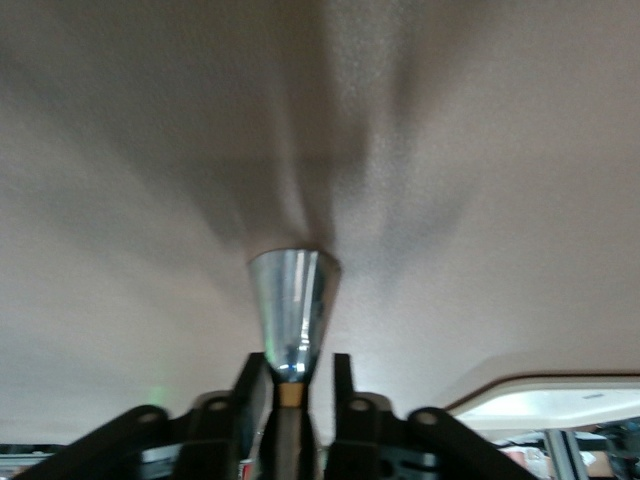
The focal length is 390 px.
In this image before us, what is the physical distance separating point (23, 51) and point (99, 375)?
31.4cm

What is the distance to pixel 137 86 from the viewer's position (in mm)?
86

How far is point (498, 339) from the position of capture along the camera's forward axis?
24.9cm

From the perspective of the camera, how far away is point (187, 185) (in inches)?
4.56

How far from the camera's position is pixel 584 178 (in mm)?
114

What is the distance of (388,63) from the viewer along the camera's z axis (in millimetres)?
82

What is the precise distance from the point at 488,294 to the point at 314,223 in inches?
4.07

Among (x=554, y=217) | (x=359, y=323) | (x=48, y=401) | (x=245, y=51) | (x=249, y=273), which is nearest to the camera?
(x=245, y=51)

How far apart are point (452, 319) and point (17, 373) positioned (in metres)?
0.34

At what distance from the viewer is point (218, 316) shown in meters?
0.21

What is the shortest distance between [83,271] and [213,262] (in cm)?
5.8

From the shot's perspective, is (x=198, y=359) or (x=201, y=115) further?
(x=198, y=359)

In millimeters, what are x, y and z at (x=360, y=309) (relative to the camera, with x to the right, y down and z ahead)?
(19, 34, 201)

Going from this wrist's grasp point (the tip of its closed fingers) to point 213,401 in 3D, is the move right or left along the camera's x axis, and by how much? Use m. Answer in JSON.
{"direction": "left", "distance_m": 0.024}

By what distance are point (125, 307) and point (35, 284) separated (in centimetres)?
4.0

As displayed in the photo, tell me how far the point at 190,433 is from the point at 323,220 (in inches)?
2.93

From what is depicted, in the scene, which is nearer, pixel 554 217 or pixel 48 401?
pixel 554 217

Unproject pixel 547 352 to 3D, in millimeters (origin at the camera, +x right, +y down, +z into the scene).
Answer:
(161, 78, 276)

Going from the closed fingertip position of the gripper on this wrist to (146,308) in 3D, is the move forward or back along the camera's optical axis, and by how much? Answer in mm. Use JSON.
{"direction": "forward", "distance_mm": 34}

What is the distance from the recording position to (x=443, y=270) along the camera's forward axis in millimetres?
165

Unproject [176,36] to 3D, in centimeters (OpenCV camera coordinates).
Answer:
(-2.9, -4.1, 7.7)

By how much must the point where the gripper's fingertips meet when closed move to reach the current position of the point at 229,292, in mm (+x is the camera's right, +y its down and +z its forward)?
(-34, -40, 18)

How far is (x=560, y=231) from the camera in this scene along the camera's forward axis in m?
0.14

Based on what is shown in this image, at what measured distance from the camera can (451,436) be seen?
102 millimetres

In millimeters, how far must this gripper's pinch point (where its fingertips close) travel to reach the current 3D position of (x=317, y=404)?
270

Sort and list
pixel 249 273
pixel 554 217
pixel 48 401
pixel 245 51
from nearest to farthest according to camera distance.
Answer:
pixel 245 51
pixel 554 217
pixel 249 273
pixel 48 401
